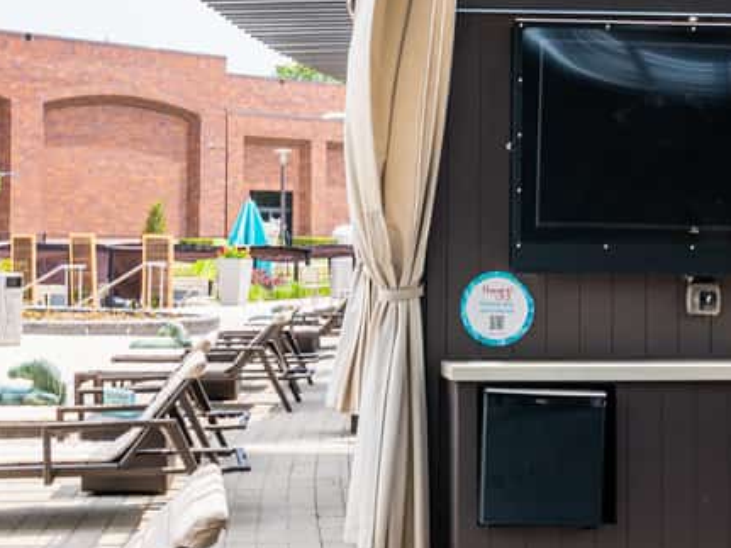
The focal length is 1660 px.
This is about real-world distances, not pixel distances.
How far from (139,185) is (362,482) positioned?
29.8 metres

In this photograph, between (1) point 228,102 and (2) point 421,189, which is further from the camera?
(1) point 228,102

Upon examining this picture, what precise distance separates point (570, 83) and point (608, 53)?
19cm

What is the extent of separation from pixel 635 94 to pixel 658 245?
603mm

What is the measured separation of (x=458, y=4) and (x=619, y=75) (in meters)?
0.70

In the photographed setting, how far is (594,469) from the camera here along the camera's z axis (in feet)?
20.2

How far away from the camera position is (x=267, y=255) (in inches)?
863

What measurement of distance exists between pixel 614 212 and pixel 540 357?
65cm

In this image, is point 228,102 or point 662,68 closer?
point 662,68

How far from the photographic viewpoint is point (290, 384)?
14.4m

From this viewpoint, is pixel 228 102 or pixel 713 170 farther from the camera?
pixel 228 102

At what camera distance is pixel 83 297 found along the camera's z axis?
2730 centimetres

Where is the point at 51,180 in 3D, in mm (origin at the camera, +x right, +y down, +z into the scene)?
(-6310, -1893, 34814)

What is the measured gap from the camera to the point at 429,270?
258 inches

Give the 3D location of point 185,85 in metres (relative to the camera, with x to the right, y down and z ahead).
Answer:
(-3.76, -3.99, 35.98)

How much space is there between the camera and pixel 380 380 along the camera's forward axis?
6483mm

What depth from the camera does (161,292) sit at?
26022 millimetres

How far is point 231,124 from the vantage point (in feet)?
122

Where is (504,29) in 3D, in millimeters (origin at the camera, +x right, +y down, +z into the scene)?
(551, -968, 6560)

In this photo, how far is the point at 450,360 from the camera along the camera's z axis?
654 centimetres

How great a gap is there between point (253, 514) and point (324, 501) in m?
0.50
